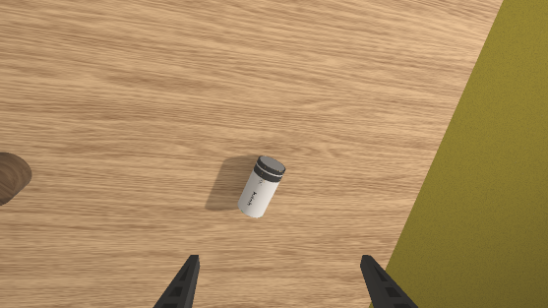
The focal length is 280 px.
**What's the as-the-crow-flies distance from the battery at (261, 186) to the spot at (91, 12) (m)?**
roughly 0.176 m

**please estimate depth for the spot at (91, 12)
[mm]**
Depth: 183 mm.

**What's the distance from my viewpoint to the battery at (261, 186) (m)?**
Roughly 0.241 m from the viewpoint.

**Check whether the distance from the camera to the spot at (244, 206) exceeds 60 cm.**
no

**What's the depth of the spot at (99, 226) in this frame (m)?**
Somewhere near 0.251 m.

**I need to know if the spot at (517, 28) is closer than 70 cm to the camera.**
no

